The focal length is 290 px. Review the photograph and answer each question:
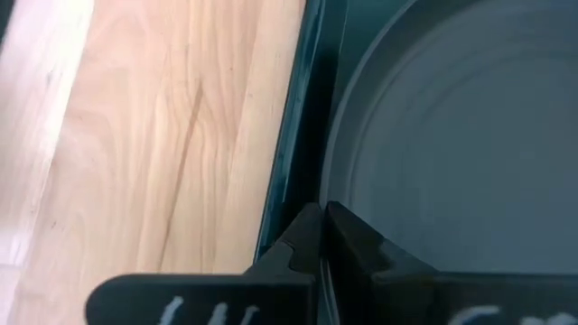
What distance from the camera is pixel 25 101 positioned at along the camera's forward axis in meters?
0.160

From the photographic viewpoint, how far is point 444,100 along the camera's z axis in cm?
13.8

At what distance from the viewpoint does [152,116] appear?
0.158 metres

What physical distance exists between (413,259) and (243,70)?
0.432 feet

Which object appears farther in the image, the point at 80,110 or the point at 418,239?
the point at 80,110

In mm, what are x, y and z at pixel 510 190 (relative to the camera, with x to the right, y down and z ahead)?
(103, 12, 135)

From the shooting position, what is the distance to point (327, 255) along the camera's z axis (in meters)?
0.091

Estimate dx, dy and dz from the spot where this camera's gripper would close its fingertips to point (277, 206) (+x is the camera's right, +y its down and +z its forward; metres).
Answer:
(-0.017, 0.001, 0.024)

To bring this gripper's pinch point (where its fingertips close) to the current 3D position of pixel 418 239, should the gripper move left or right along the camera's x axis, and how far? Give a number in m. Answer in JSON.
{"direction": "right", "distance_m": 0.046}

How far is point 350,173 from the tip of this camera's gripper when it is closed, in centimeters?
3.1

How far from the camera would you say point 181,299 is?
0.035m

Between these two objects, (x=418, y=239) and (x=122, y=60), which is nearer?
(x=418, y=239)

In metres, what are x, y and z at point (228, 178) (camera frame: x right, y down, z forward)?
(-0.033, 0.008, 0.151)

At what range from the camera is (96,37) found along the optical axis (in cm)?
16.5

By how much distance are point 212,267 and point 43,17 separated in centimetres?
17.4

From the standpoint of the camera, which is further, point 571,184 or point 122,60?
point 122,60

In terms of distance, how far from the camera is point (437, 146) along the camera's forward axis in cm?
13.6

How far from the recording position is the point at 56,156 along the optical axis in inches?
6.11

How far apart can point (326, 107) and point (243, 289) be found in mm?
115

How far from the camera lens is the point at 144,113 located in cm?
15.8

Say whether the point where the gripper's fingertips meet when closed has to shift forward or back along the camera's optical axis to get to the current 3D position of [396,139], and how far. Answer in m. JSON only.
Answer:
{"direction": "forward", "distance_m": 0.026}

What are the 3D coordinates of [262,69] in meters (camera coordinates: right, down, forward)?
(-0.016, -0.052, 0.160)

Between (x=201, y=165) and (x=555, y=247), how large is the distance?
172mm

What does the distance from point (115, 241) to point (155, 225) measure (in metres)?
0.022

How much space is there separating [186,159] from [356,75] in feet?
0.313
